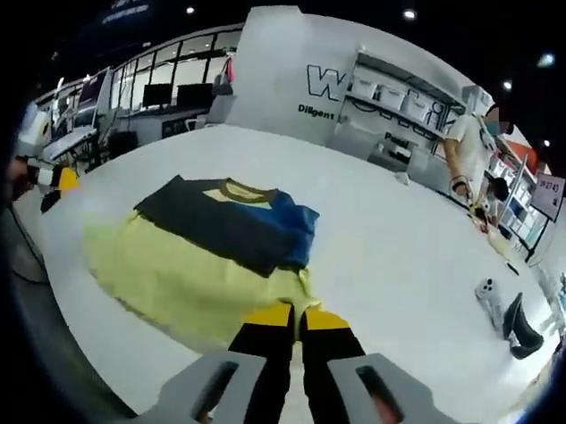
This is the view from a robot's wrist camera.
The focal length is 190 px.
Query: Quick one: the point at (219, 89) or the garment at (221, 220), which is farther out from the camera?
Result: the point at (219, 89)
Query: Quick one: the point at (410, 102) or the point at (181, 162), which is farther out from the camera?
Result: the point at (410, 102)
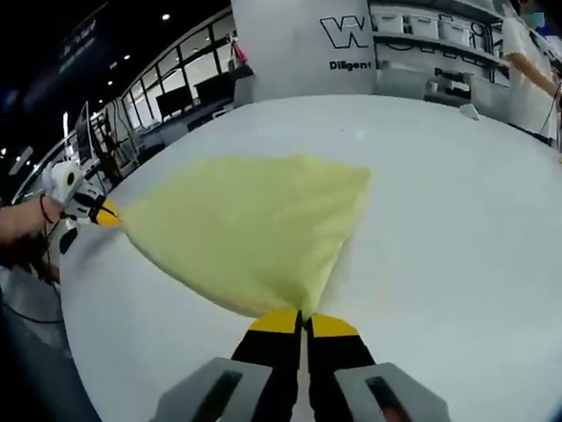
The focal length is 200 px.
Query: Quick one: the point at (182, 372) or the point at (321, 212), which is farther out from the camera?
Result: the point at (321, 212)
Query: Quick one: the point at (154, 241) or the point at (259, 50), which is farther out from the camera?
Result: the point at (259, 50)
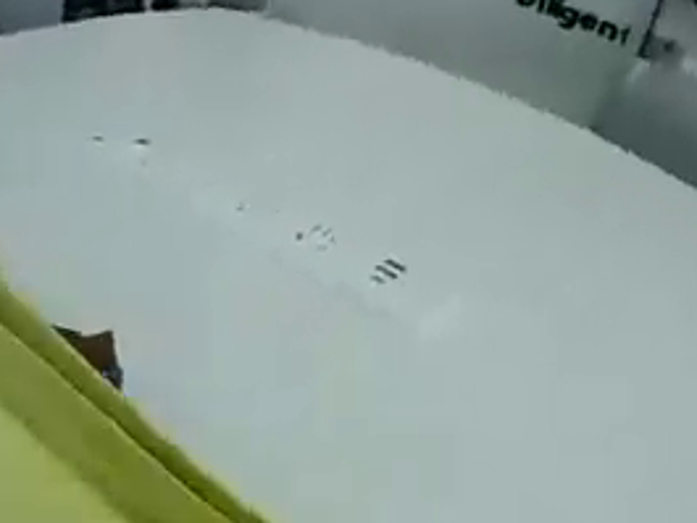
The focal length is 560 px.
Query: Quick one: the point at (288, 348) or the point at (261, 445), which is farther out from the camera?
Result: the point at (288, 348)
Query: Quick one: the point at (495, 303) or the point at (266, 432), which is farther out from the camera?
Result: the point at (495, 303)
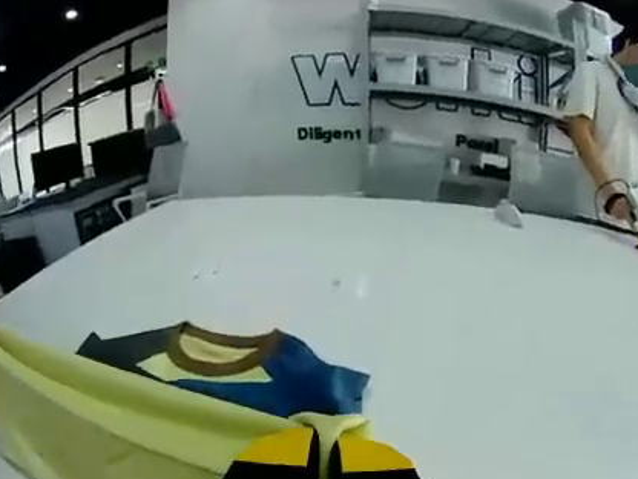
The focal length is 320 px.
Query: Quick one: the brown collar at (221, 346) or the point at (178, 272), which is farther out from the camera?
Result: the point at (178, 272)
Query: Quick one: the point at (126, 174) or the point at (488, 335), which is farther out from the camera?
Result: the point at (126, 174)
